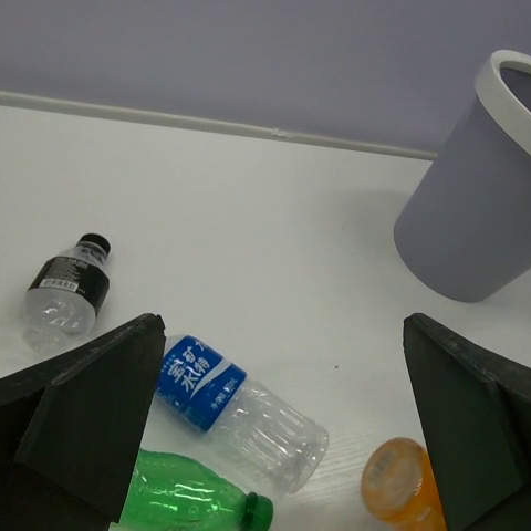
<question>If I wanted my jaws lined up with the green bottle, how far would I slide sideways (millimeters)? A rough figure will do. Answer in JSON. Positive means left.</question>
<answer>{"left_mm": 86}</answer>
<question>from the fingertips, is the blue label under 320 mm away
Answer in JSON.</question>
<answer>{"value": true}</answer>
